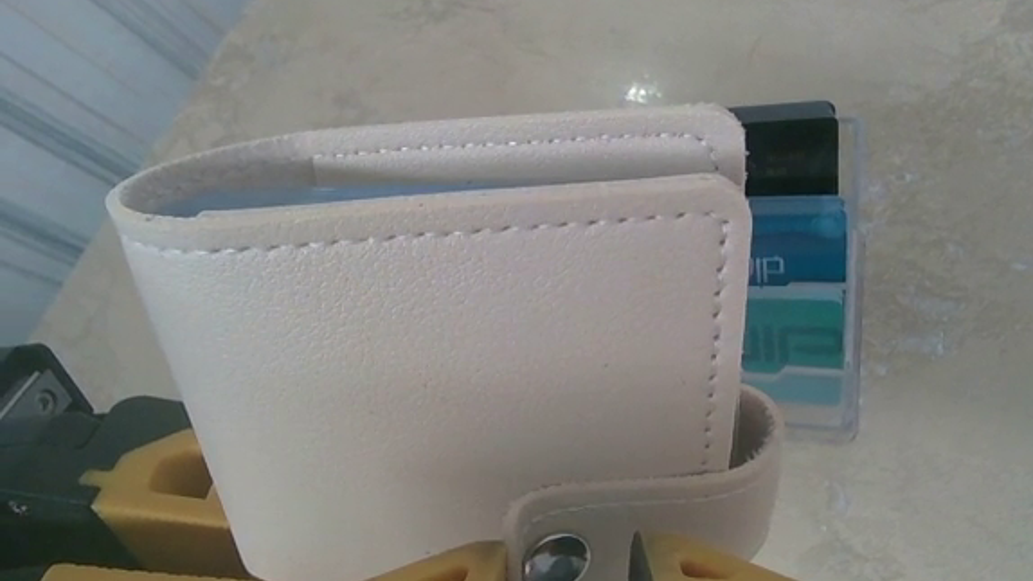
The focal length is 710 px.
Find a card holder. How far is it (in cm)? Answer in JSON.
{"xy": [452, 353], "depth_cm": 8.0}
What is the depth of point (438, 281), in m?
0.075
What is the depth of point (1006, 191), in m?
0.309
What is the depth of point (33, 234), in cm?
56.2
